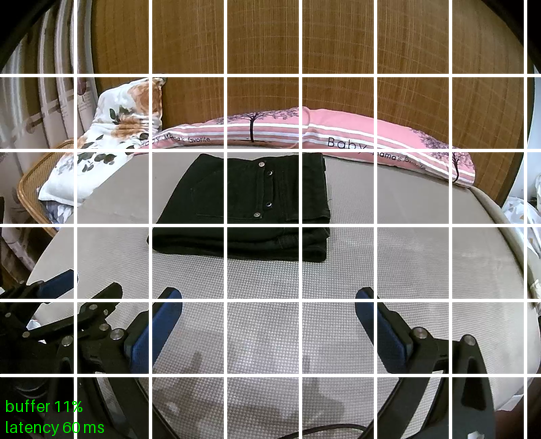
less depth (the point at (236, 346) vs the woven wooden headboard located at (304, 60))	point at (236, 346)
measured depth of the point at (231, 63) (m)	0.512
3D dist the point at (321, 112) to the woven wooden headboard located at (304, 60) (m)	0.210
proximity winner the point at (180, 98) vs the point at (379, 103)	point at (379, 103)
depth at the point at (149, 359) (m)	0.065
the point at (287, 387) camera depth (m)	0.163
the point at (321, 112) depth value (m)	0.458
